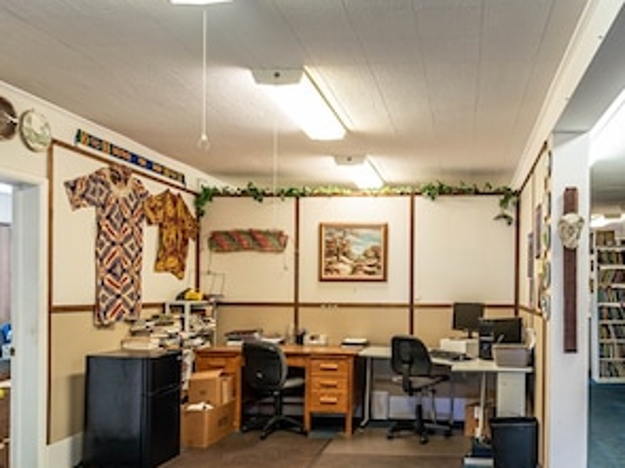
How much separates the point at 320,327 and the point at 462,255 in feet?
5.67

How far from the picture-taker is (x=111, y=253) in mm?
5419

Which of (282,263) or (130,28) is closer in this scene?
(130,28)

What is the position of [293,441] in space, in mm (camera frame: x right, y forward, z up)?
(-164, 5819, -1855)

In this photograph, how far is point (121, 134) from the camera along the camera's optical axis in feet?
18.6

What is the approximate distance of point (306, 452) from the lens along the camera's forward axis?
214 inches

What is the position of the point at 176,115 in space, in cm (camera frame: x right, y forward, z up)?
(-99, 495, 87)

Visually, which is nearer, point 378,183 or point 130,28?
point 130,28

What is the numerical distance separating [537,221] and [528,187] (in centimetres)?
90

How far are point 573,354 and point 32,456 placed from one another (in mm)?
3690

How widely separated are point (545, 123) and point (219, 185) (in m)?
4.21

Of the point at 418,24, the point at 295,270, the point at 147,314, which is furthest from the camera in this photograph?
the point at 295,270

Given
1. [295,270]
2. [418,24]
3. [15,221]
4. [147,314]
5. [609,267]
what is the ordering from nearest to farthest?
[418,24]
[15,221]
[147,314]
[295,270]
[609,267]

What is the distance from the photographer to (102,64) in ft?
12.7

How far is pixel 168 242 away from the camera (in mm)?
6579

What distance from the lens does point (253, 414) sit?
6.75 m

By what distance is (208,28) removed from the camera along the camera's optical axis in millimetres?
3308

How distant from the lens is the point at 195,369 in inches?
254

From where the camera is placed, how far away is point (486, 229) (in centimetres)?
702

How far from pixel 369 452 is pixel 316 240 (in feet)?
8.56

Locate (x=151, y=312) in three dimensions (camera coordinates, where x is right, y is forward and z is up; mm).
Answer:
(-1490, 6174, -737)

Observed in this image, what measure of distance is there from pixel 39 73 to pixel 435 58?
2.34 m

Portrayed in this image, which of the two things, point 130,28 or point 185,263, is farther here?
point 185,263
